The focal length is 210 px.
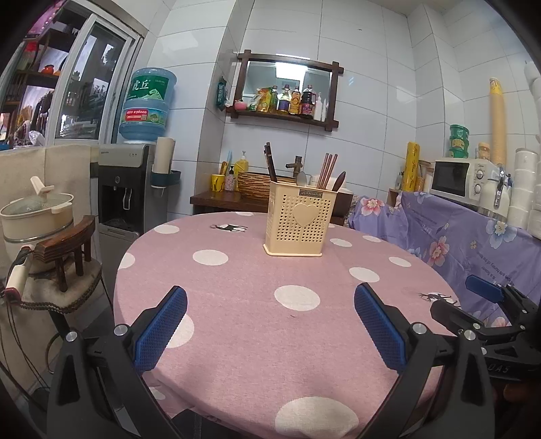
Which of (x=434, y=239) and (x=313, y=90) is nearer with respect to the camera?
(x=434, y=239)

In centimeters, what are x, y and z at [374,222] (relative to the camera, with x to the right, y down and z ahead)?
(52.6, -2.4, 96.3)

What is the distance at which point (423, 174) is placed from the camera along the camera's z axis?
112.7 centimetres

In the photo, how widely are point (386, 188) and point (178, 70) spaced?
1669 mm

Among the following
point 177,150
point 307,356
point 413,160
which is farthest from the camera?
point 413,160

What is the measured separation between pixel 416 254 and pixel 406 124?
1071 millimetres

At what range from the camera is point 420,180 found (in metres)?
1.146

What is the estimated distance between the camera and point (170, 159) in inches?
33.24

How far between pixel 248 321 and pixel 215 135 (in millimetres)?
1251

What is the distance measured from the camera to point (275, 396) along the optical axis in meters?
0.139

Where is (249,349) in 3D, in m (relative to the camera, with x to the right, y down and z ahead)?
(-0.023, 0.133, 0.197)

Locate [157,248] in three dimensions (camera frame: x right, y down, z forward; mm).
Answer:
(-240, 45, 391)

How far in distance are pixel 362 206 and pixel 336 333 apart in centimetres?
91.9

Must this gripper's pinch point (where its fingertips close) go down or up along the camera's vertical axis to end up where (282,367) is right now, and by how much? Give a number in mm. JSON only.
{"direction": "down", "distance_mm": 109}

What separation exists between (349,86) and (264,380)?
1.714 meters

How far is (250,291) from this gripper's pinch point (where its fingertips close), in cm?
19.1

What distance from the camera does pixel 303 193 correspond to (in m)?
0.422

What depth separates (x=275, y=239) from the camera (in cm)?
44.5

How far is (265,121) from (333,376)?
1477 millimetres

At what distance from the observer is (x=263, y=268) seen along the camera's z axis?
15.23 inches

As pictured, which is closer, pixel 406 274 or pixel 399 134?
pixel 406 274

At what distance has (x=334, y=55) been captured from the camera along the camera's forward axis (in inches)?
45.05

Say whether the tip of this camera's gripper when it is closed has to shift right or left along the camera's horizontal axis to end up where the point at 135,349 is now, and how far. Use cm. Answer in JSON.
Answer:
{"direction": "left", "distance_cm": 5.2}

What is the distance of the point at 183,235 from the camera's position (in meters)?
0.480

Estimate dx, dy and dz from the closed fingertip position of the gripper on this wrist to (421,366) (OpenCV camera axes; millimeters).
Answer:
(51, 13, -87)

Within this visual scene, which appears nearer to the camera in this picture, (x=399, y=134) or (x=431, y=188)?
(x=431, y=188)

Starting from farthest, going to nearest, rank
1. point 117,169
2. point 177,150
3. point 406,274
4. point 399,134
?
point 399,134 → point 177,150 → point 117,169 → point 406,274
